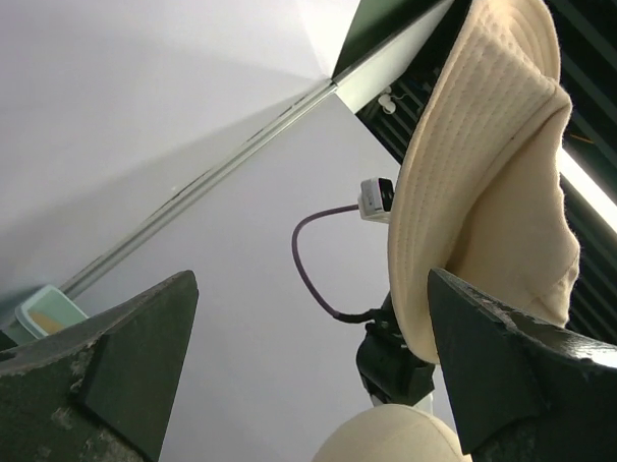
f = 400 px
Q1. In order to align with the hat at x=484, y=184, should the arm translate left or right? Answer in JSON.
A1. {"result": "right"}

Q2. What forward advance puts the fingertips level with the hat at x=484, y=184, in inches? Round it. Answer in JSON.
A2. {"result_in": 3}

